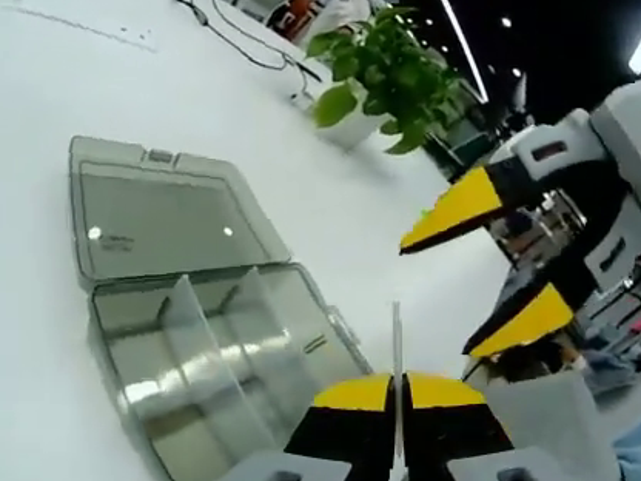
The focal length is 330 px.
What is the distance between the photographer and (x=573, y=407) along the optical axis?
21.8cm

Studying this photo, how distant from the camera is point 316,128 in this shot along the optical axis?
63.6 centimetres

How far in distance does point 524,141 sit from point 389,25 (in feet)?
1.916

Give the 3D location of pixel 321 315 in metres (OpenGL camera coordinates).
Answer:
(-0.001, -0.054, -0.233)

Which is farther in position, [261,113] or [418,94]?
[418,94]

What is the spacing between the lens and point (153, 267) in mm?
173

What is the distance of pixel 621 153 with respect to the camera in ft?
0.350

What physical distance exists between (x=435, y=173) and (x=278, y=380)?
1535mm

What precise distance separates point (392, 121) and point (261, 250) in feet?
1.780

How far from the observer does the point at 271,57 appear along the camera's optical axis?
2.481 feet

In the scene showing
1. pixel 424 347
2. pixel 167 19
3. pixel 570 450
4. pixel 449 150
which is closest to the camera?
pixel 570 450

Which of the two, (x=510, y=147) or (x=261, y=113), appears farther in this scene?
(x=261, y=113)

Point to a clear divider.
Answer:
[396,329]

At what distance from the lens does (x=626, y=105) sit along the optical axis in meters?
0.091

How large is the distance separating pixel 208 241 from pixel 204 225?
0.015 m

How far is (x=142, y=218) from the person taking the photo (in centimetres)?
19.0

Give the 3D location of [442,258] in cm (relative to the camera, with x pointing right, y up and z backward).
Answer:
(27.2, -4.1, -68.9)

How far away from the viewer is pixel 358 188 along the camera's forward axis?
58.5 centimetres
